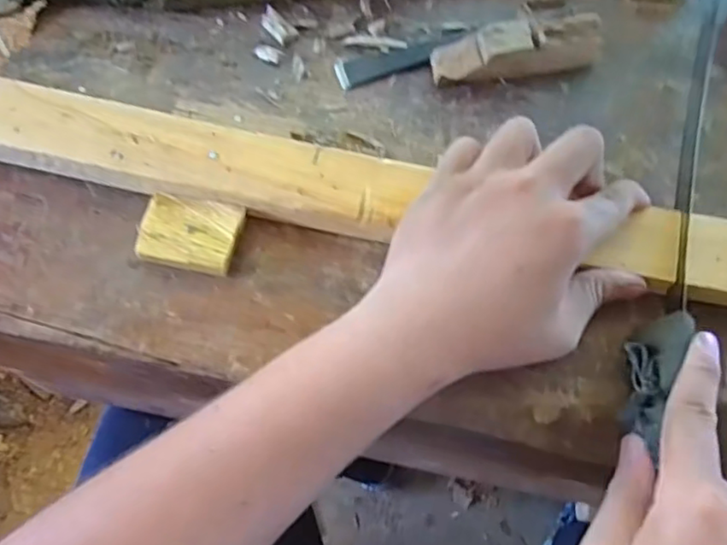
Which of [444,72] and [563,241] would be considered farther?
[444,72]

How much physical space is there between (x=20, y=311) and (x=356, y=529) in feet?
2.382

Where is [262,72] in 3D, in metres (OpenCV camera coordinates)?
(-0.061, -0.122, 0.385)

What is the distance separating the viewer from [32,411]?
101.0cm

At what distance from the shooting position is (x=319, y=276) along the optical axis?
336 mm

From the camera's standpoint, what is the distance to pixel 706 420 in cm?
26.1

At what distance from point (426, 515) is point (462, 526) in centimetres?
5.5

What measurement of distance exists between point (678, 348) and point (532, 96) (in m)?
0.174

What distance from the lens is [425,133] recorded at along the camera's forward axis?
1.207ft

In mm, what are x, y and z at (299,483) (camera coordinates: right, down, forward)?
(-27, 90, 263)

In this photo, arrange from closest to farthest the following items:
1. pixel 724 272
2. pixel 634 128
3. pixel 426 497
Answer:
pixel 724 272, pixel 634 128, pixel 426 497

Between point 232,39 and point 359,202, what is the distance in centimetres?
14.9

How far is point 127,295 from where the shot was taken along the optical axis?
33.1cm

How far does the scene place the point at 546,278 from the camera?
0.900 ft

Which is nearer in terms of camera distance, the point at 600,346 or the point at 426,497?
the point at 600,346

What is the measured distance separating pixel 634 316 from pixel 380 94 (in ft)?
0.633

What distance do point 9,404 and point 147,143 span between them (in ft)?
2.970

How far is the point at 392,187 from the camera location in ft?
1.096

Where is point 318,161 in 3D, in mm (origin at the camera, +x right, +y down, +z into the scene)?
(-24, -60, 339)

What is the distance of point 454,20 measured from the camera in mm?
397

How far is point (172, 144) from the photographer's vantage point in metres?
0.340

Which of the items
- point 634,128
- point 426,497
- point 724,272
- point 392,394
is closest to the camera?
point 392,394

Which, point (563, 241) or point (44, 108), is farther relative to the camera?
point (44, 108)
